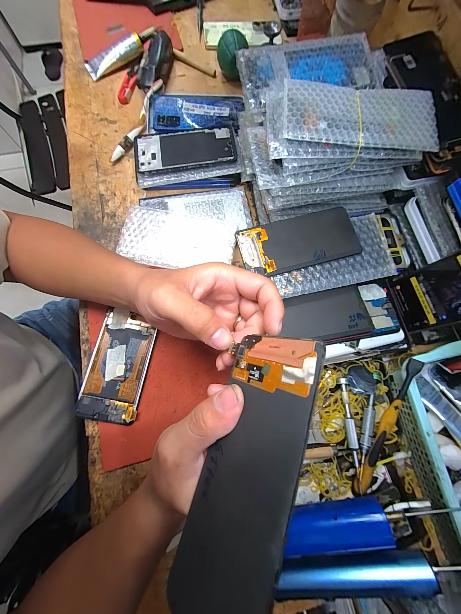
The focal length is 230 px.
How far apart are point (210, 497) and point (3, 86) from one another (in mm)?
1873

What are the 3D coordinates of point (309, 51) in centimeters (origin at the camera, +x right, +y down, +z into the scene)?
(9.6, -31.0, 28.0)

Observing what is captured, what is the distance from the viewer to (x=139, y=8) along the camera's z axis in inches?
18.01

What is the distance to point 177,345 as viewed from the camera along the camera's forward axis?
1.036 feet

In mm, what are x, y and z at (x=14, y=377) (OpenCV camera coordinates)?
(-253, 83, 271)

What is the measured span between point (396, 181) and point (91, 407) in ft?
1.540

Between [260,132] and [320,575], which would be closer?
[320,575]

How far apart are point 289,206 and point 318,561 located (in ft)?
1.301

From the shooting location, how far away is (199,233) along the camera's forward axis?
1.142 ft

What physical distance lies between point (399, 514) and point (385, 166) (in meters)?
0.375

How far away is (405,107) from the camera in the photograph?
25.0 cm

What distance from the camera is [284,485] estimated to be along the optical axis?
0.100 metres

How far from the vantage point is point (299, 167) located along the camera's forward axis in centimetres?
26.2

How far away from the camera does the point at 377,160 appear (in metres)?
0.262

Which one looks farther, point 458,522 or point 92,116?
point 92,116

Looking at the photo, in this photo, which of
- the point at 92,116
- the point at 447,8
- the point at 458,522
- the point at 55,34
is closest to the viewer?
the point at 458,522

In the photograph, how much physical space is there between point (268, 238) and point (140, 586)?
365 millimetres

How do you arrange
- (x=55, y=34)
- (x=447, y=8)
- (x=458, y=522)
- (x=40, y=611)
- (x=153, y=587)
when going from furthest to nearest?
(x=55, y=34)
(x=447, y=8)
(x=153, y=587)
(x=458, y=522)
(x=40, y=611)

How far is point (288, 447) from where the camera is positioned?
0.352 feet

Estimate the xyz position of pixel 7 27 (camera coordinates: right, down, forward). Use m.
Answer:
(-1.067, -1.337, 1.106)

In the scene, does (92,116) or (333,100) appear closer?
(333,100)

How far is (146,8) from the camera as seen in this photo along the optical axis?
1.497ft

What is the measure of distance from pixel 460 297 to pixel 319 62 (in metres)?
0.321
